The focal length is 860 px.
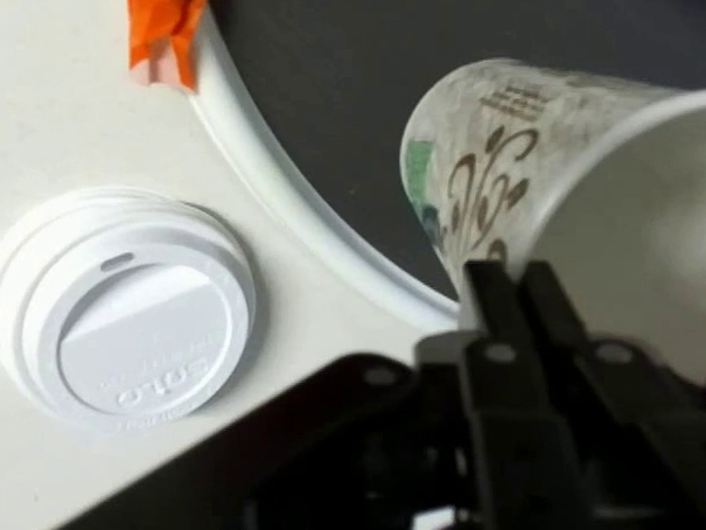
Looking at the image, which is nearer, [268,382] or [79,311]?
[79,311]

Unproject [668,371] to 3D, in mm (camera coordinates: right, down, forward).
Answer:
(46, 15, 125)

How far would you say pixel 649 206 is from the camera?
228 millimetres

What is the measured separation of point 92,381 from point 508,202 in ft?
0.590

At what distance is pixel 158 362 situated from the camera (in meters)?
0.308

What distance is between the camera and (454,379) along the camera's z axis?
13.0 centimetres

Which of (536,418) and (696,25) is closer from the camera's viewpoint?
(536,418)

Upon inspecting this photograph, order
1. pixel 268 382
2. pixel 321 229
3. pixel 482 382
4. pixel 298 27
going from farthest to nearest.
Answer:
pixel 268 382
pixel 321 229
pixel 298 27
pixel 482 382

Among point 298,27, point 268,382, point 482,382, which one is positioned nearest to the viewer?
point 482,382

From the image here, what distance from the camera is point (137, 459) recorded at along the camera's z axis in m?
0.352

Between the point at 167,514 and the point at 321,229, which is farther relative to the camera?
the point at 321,229

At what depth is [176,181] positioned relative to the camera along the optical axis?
30.9 cm

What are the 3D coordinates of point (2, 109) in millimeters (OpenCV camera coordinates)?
(-117, -52, 283)

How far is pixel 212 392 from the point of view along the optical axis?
12.75 inches

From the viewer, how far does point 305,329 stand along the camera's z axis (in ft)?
1.136

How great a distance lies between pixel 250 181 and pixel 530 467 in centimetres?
20.6

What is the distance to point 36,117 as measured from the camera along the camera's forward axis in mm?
287

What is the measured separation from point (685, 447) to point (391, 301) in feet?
0.721

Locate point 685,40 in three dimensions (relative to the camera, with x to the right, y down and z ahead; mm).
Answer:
(124, -84, 317)

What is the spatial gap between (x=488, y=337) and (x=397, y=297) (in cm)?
18.3

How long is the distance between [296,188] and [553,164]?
0.451 feet

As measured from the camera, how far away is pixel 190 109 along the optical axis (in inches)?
11.78

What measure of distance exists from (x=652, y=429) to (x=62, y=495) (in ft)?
0.981
